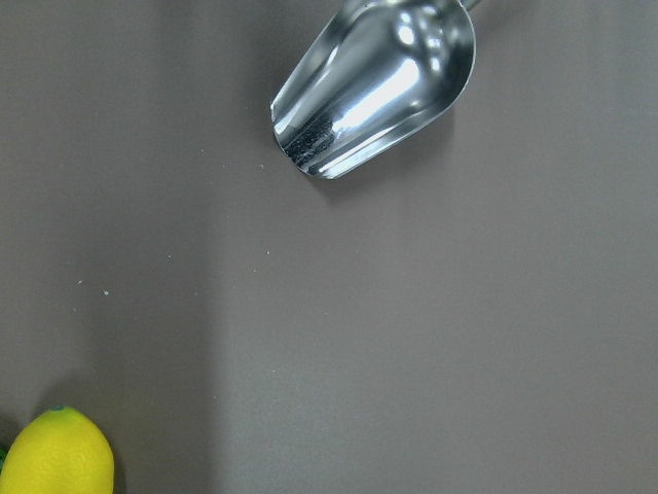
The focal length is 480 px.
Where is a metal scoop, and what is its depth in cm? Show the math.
Pixel: (389, 64)
Opposite edges: (324, 30), (432, 120)
Apparent size = sqrt((432 - 324)^2 + (120 - 30)^2) = 141 px
Actual size: about 9.3 cm
Depth = focal length * actual size / apparent size = 480 * 9.3 / 141 = 31.7 cm
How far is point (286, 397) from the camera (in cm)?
35.0
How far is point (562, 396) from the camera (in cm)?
36.5
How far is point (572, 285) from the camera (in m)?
0.363
